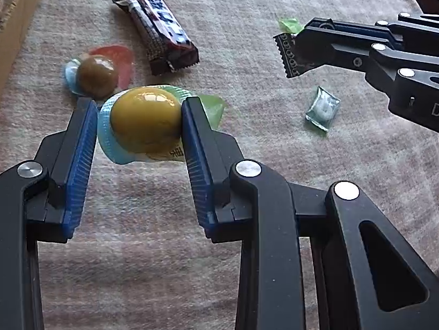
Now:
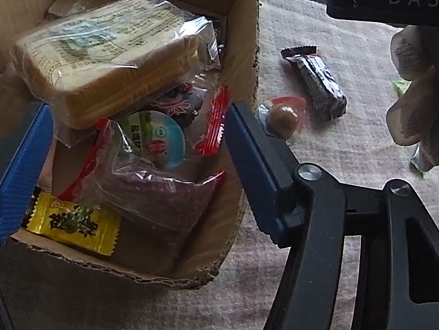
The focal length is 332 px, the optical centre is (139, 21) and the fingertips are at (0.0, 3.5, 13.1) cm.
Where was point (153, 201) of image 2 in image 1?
out of view
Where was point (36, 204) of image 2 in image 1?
out of view
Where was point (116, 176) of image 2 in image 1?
out of view
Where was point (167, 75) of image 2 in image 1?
out of view
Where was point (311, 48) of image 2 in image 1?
out of view
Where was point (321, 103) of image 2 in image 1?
[154, 51]
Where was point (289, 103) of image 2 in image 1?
[109, 54]
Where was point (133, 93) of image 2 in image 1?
out of view
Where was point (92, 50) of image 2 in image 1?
out of view
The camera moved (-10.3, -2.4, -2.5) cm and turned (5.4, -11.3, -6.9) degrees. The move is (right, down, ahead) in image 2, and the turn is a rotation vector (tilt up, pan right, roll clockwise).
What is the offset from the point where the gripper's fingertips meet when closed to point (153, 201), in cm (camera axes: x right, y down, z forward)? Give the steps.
Same point in image 1: out of view, so can't triangulate
Depth by eye ≈ 14.4 cm
Right of the camera ≈ 0.7 cm
Down from the camera ≈ 8.7 cm
From the fingertips = (right, down, depth) - fingertips = (0.7, 8.7, 14.4) - (0.0, 3.5, 13.1) = (0.7, 5.2, 1.3) cm
Would closing now pinch that exact spot? no
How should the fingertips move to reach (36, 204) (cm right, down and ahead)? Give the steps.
Same point in image 1: out of view, so can't triangulate
Depth by eye ≈ 15.0 cm
Right of the camera ≈ -5.4 cm
Down from the camera ≈ 9.6 cm
From the fingertips = (right, down, depth) - fingertips = (-5.4, 9.6, 15.0) - (0.0, 3.5, 13.1) = (-5.4, 6.1, 1.9) cm
Would closing now pinch that exact spot? no
